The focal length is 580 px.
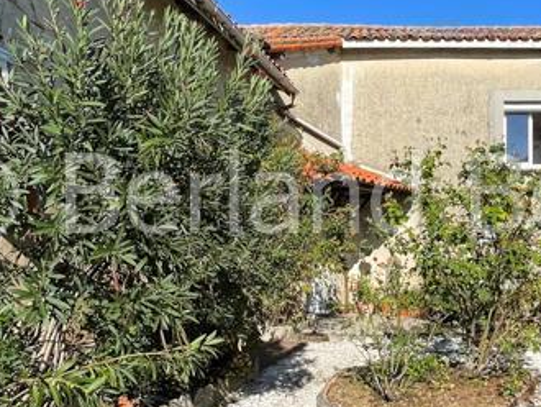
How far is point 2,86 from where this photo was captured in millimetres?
5020

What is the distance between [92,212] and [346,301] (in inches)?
247

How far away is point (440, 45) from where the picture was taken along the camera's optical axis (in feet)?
40.6

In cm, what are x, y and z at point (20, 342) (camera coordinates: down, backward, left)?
(111, -517, 193)

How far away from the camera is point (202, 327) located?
5834 millimetres

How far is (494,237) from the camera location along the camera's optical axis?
19.8 feet

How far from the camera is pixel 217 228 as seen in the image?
5.41 m

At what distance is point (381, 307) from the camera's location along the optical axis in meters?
6.46

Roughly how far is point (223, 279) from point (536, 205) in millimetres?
3430

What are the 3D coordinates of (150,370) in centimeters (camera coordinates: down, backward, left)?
(134, -498, 91)

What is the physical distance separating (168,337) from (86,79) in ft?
7.69

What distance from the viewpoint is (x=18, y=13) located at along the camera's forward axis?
6298 mm

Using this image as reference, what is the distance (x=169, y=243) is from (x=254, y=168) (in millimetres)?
1387

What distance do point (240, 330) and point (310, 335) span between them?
3.67m

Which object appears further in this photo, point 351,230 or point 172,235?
point 351,230

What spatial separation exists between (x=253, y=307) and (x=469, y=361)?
260 centimetres

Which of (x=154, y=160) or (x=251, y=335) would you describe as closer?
(x=154, y=160)

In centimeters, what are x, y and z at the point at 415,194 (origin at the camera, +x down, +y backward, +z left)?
(-11, -682, -177)

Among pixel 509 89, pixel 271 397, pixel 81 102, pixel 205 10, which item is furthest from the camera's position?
pixel 509 89

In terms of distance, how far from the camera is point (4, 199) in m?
4.89

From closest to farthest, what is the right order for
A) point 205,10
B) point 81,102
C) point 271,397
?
1. point 81,102
2. point 271,397
3. point 205,10

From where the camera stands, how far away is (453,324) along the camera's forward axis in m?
6.55

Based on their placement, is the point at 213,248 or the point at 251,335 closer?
the point at 213,248
